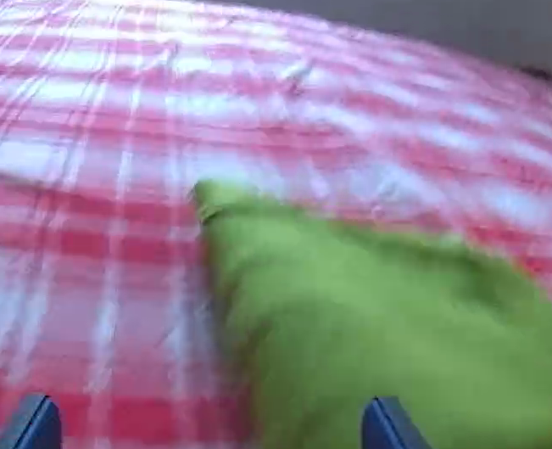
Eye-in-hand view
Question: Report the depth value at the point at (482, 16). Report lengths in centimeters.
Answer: 209.9 centimeters.

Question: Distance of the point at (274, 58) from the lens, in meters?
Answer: 0.814 meters.

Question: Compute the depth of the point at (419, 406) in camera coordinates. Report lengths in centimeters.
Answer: 19.0 centimeters.

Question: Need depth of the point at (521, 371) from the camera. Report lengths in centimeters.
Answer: 22.7 centimeters.

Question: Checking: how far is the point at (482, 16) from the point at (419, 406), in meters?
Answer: 2.337 meters.

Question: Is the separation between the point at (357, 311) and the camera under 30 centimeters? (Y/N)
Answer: Y.

